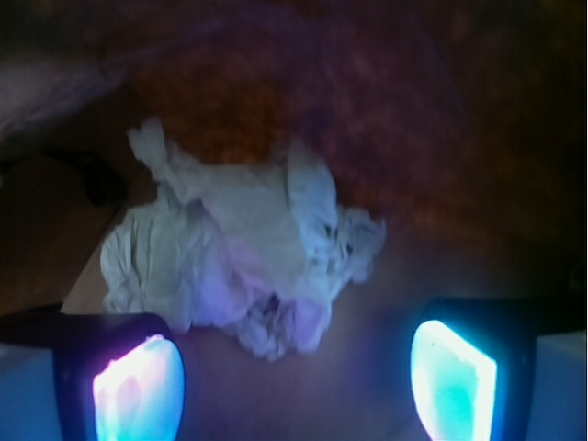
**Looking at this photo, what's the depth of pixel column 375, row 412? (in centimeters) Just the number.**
7.3

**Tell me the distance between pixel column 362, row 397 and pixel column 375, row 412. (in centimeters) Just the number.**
0.5

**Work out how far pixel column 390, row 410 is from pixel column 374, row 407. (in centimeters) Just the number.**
0.4

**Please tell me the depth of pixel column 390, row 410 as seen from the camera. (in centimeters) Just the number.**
7.3

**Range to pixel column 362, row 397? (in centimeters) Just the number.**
7.5

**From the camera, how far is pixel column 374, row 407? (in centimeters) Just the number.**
7.4

